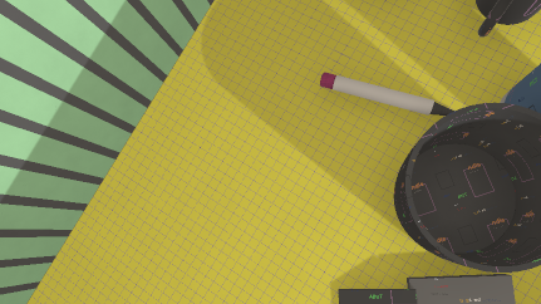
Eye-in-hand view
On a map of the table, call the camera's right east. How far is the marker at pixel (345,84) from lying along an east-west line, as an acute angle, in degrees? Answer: 20
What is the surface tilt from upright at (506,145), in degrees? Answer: 3
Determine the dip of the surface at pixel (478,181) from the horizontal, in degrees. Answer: 0
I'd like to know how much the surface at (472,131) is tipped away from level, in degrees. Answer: 87
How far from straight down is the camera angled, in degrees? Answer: 16
